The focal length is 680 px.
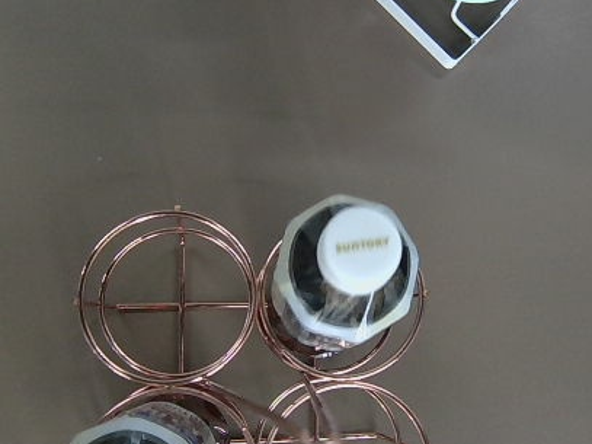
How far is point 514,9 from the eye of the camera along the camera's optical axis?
1.687ft

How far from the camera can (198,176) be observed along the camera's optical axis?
46.6cm

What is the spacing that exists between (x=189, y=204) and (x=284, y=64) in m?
0.121

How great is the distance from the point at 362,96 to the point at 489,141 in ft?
0.327

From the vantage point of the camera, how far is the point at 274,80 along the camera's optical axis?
1.587ft

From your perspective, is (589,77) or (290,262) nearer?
(290,262)

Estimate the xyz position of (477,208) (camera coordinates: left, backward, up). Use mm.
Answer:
(-132, -485, 10)

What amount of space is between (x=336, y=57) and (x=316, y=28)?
26 mm

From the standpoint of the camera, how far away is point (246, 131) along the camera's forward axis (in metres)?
0.475

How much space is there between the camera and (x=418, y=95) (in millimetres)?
494

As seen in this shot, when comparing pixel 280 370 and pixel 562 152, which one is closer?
pixel 280 370

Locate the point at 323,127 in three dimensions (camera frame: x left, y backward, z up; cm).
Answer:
(-2.0, -48.2, 6.7)

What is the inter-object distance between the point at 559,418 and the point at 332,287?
0.285 m

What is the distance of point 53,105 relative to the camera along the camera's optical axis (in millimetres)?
463

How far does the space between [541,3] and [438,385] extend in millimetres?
301

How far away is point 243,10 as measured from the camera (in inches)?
19.27

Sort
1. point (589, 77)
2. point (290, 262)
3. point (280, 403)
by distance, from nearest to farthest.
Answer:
point (290, 262), point (280, 403), point (589, 77)

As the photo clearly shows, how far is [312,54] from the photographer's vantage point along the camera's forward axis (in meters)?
0.490

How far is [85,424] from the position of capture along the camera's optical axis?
431 millimetres

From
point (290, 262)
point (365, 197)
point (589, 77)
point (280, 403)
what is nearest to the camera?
point (290, 262)

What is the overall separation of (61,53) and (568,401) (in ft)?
1.396

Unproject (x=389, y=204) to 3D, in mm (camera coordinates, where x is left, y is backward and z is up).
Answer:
(-66, -478, 12)
